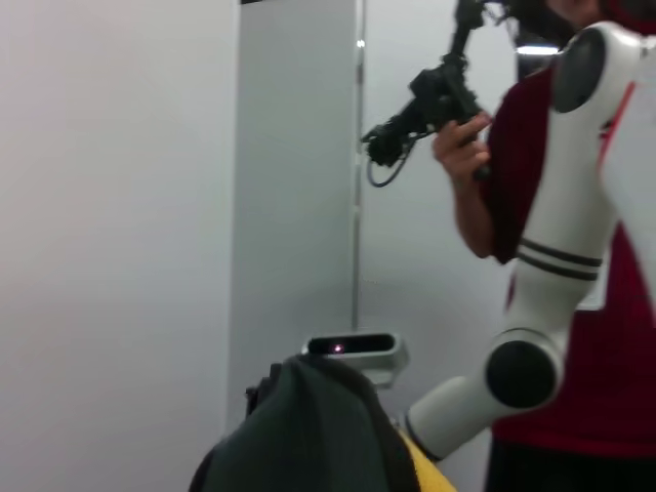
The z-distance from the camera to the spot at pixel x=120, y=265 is 0.8 m.
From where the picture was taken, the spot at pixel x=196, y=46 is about 0.9 m away.
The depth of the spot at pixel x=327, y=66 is 1.5 m.
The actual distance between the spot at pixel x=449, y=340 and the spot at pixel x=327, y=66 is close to 0.7 m.
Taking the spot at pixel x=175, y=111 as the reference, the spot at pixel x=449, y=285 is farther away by 0.5 m.
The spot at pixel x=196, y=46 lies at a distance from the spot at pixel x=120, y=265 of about 0.3 m.
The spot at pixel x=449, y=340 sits 1.4 m from the camera.
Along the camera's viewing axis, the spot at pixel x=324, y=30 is 1.5 m out.
